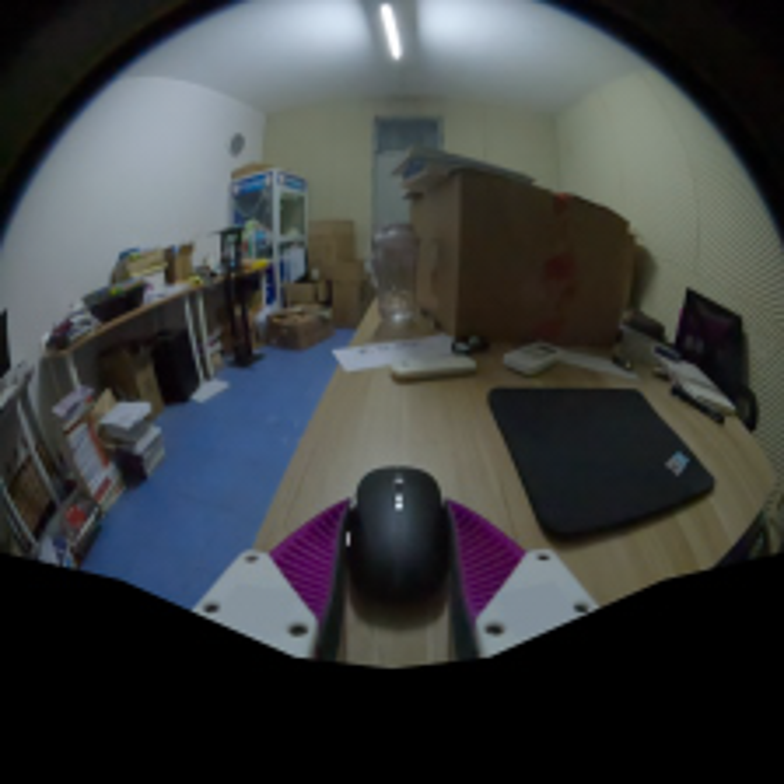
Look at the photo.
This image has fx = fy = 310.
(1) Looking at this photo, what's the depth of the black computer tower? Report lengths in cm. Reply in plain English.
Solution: From where the picture was taken, the black computer tower is about 167.6 centimeters away.
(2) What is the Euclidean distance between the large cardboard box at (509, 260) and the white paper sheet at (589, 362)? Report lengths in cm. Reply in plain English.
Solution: The Euclidean distance from the large cardboard box at (509, 260) to the white paper sheet at (589, 362) measures 23.2 centimeters.
